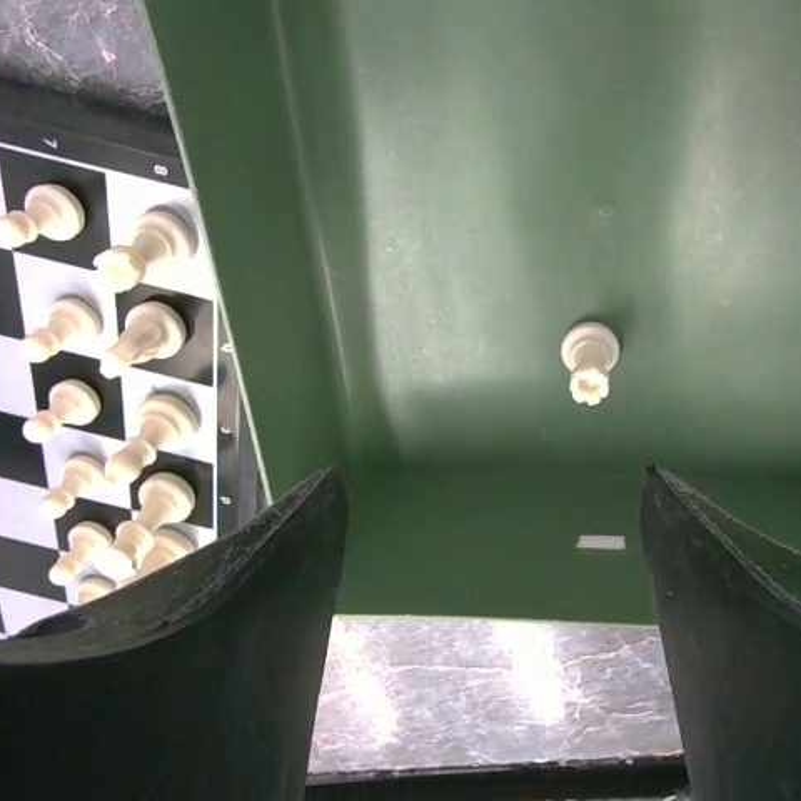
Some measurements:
The axial distance from the jaws to the green tray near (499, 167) is 9.7 cm.
The side-to-side move that centers the gripper on the green tray is 0.2 cm to the right.
